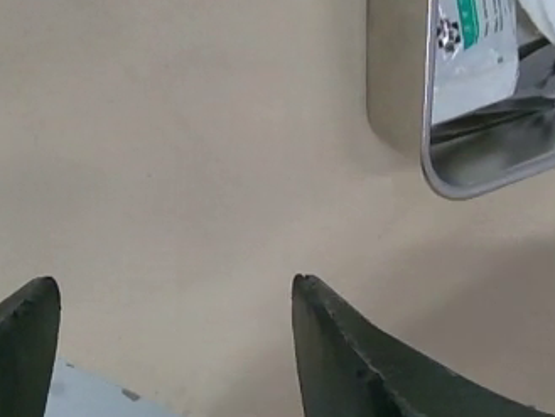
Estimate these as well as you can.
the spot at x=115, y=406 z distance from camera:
29 cm
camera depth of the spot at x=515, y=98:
33 cm
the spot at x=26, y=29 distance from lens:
21 cm
